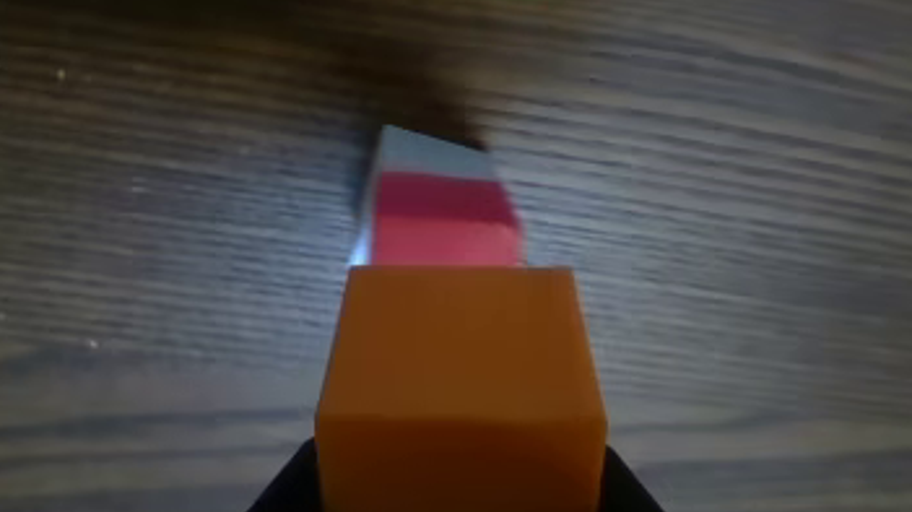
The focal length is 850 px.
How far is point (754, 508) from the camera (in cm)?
22.7
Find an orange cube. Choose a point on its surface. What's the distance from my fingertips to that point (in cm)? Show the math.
Where the fingertips would meet: at (448, 495), depth ≈ 9.6 cm
Orange cube: at (461, 401), depth ≈ 8.0 cm
Forward = object depth - fingertip depth = 8.0 - 9.6 = -1.6 cm
Right of the fingertips ≈ 0.1 cm
Down from the fingertips ≈ -1.5 cm
Distance = √(forward² + right² + down²) = √((-1.6)² + 0.1² + (-1.5)²) = 2.2 cm
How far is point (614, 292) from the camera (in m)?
0.205
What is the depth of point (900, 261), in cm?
20.8
